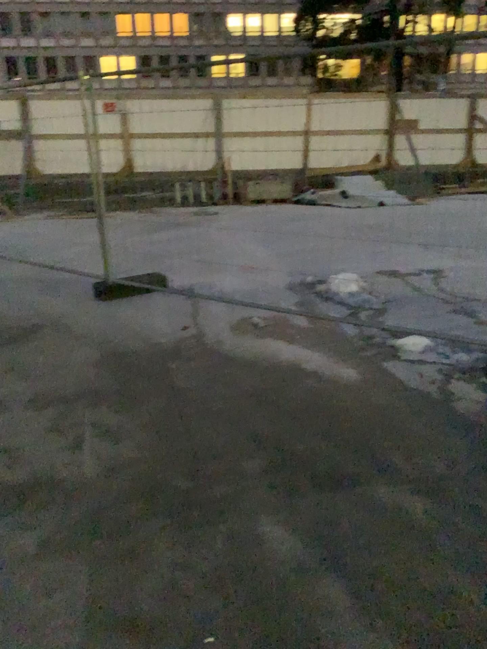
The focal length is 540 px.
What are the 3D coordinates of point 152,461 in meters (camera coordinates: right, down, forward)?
(-0.43, 0.68, 2.54)

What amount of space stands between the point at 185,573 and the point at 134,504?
0.45 metres

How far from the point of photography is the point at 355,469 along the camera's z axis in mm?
2469

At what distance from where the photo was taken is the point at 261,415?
293cm

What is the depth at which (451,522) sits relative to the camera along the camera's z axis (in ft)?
6.93

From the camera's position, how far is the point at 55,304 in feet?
15.7

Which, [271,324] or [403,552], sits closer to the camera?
[403,552]

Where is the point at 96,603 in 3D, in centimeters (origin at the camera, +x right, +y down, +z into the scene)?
(-49, 95, 179)

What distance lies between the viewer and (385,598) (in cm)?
178

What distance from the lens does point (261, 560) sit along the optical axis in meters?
1.96

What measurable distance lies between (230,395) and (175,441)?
1.81 feet

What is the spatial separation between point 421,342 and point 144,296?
97.2 inches

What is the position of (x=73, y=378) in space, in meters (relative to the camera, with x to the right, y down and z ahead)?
(-1.08, 0.39, 3.43)

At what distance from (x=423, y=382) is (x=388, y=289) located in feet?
5.77

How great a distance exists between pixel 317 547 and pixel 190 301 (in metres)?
3.06

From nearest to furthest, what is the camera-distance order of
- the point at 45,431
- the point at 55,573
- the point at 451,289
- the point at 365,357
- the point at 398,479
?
1. the point at 55,573
2. the point at 398,479
3. the point at 45,431
4. the point at 365,357
5. the point at 451,289

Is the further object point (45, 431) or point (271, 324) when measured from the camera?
point (271, 324)

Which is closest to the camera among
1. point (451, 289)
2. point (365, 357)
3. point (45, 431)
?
point (45, 431)

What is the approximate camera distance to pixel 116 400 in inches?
123

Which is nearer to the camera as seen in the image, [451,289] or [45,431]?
[45,431]

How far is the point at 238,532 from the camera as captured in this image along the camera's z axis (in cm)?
209

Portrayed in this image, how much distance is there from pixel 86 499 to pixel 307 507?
0.94 m

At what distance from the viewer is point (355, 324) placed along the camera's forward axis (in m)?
4.11
